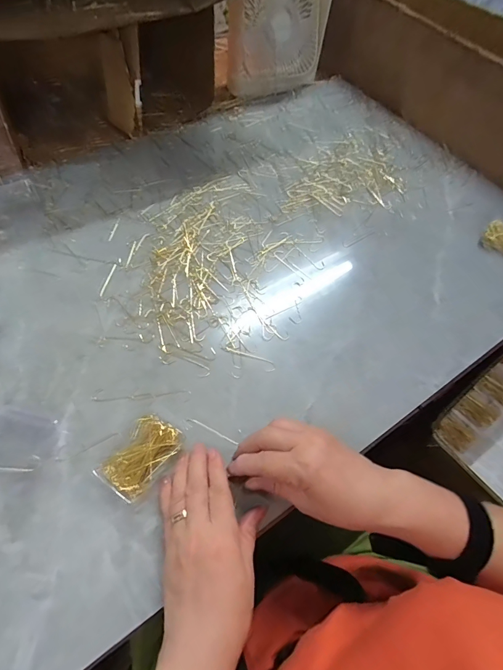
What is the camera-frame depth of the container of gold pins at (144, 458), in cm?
34.4
